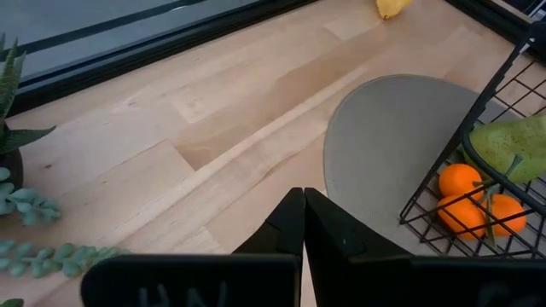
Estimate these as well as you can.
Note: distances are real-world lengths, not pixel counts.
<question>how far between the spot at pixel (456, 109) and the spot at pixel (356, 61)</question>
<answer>166 mm</answer>
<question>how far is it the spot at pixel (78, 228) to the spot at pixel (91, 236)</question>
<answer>13 mm</answer>
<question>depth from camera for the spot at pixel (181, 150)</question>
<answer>276 mm</answer>
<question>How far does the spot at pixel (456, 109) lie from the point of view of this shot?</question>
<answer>408 mm</answer>
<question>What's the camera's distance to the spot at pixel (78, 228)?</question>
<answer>218 mm</answer>
